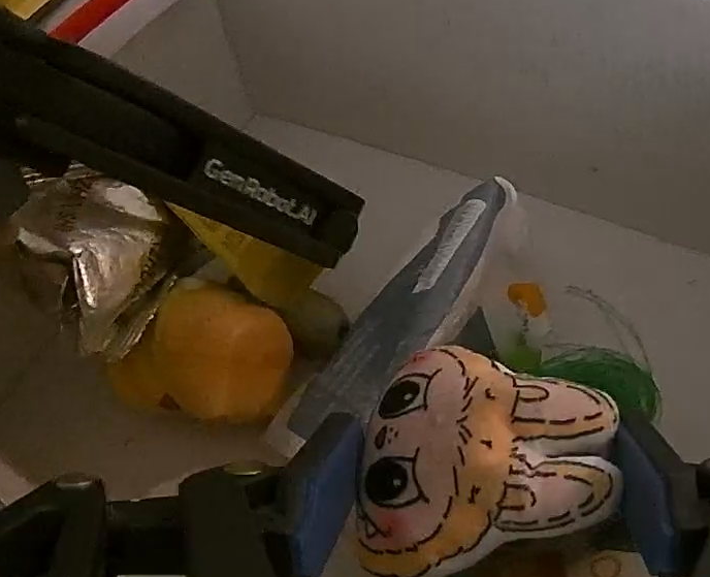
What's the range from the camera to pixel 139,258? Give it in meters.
Roughly 0.259 m.
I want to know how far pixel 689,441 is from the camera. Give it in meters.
Its depth is about 0.232 m.
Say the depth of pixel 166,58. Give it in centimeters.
Maybe 31.6 cm.
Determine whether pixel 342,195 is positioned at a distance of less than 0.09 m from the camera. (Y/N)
N
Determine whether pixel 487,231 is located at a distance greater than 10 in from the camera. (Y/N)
N
